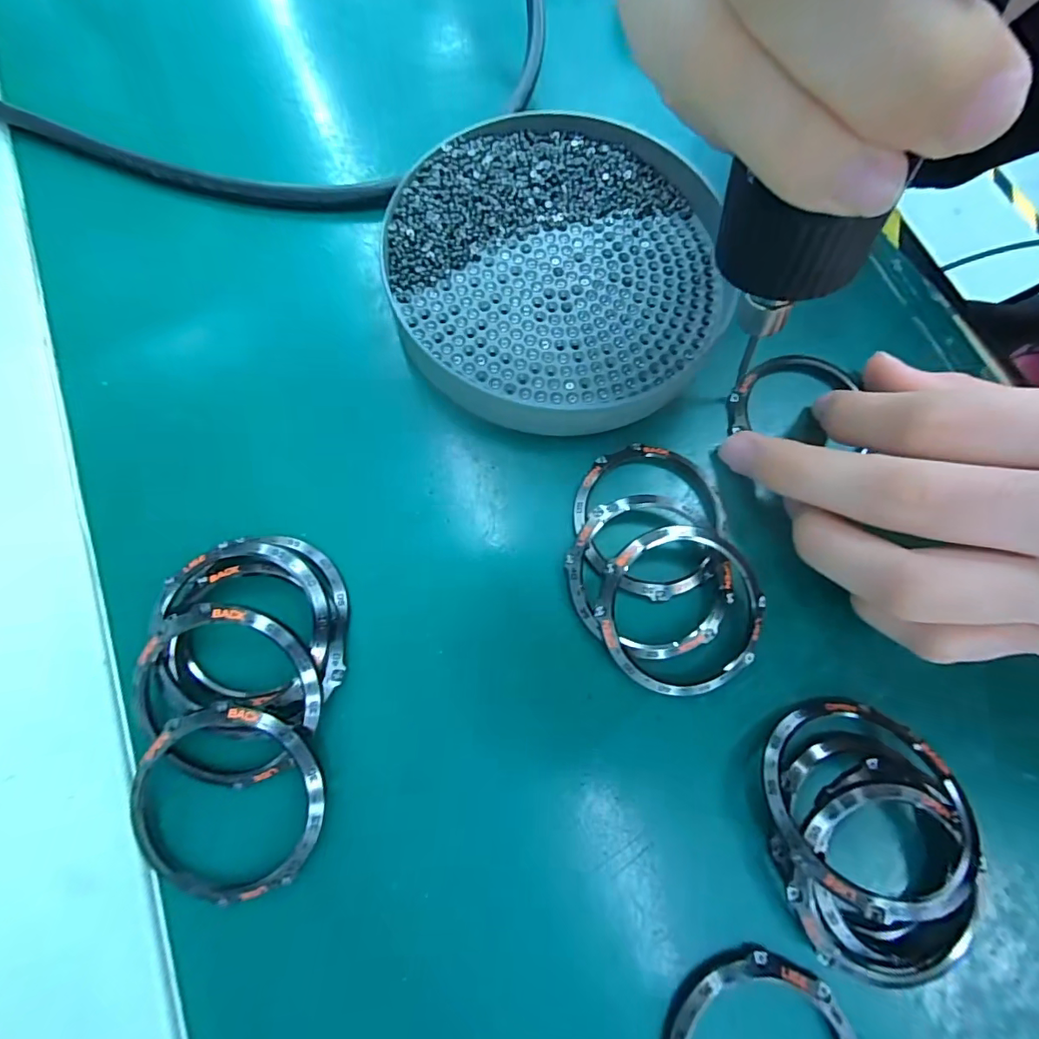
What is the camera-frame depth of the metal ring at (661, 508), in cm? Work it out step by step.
Opposite edges: (652, 446), (652, 602)
Real span parallel to the image plane ≈ 4.8 cm
Apparent span = 602 − 446 = 156 px
Focal length ≈ 490 px
Depth = focal length × real span ÷ apparent span = 490 × 4.8 ÷ 156 = 15.1 cm
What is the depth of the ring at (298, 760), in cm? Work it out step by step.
Opposite edges: (232, 706), (232, 904)
Real span parallel to the image plane ≈ 4.9 cm
Apparent span = 904 − 706 = 198 px
Depth = focal length × real span ÷ apparent span = 490 × 4.9 ÷ 198 = 12.1 cm
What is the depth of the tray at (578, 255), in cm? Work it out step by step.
Opposite edges: (385, 290), (735, 293)
Real span parallel to the image plane ≈ 11.8 cm
Apparent span = √((735 − 385)² + (293 − 290)²) = 350 px
Depth = focal length × real span ÷ apparent span = 490 × 11.8 ÷ 350 = 16.5 cm
